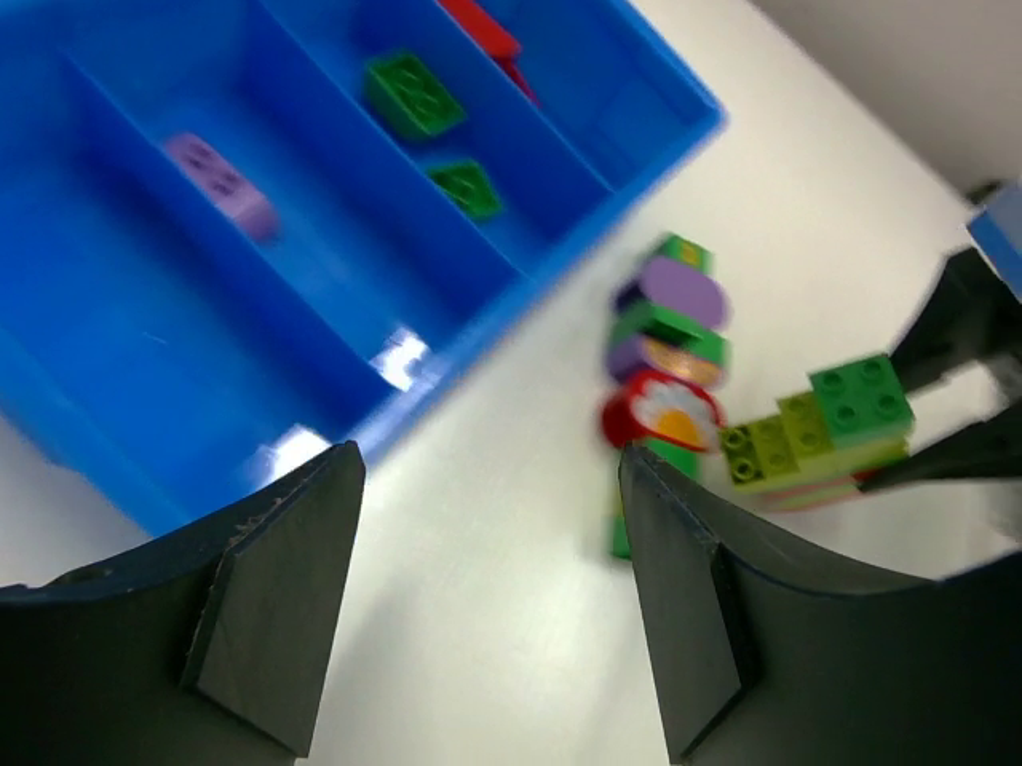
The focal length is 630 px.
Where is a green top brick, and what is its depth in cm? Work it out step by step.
Position in the image: (463, 182)
Edges: (449, 166), (497, 213)
Size in the image = sqrt((497 - 449)^2 + (213 - 166)^2) = 67 px
True size: about 3.5 cm
Distance from the camera = focal length * true size / size in the image = 630 * 3.5 / 67 = 32.9 cm
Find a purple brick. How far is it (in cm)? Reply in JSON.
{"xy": [232, 192], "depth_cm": 27.5}
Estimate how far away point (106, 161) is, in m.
0.268
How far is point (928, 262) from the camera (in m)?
0.554
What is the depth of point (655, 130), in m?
0.375
